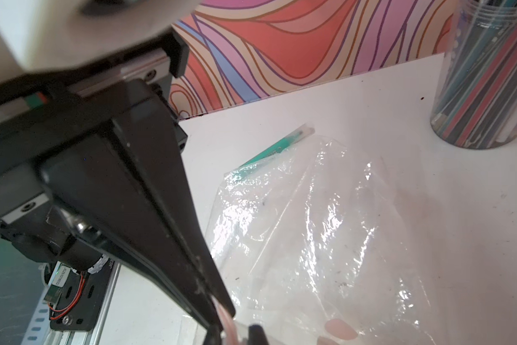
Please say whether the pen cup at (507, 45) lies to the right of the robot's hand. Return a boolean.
True
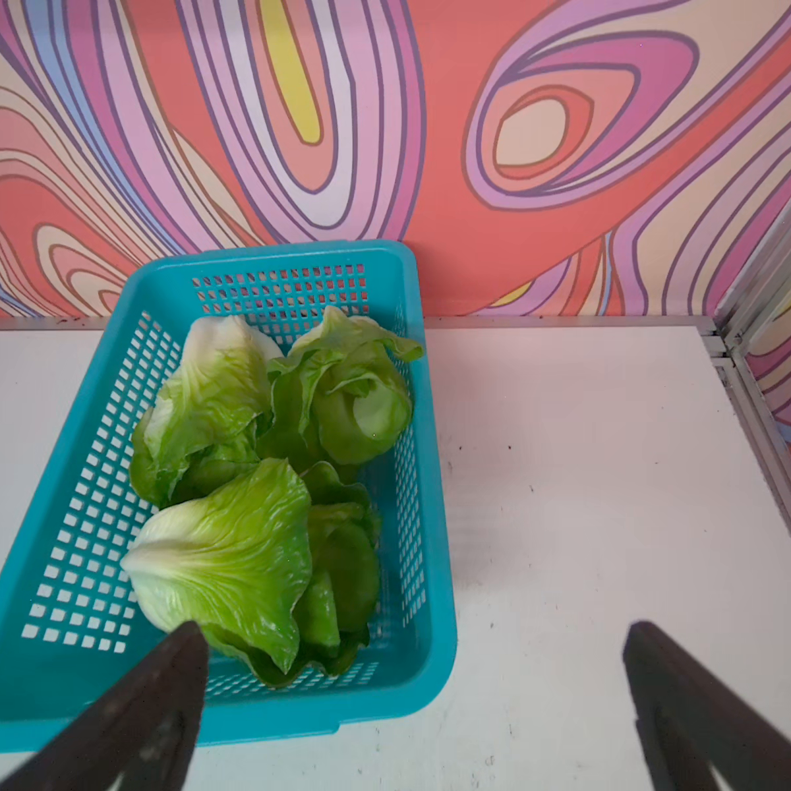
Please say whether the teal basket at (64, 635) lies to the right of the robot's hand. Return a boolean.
False
